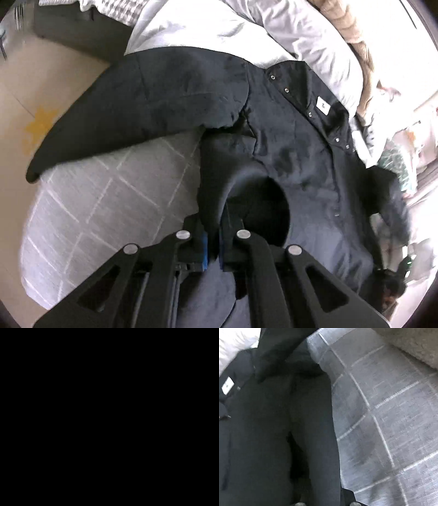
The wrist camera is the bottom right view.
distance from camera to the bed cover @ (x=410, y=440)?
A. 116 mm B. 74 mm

A.

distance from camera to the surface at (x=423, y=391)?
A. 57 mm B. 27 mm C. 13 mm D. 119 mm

D.

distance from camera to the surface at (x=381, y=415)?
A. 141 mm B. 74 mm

A.

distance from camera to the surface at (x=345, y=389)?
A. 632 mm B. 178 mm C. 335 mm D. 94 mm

B.

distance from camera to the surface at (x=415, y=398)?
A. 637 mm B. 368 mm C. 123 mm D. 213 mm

C.

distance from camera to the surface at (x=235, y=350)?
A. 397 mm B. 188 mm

A.

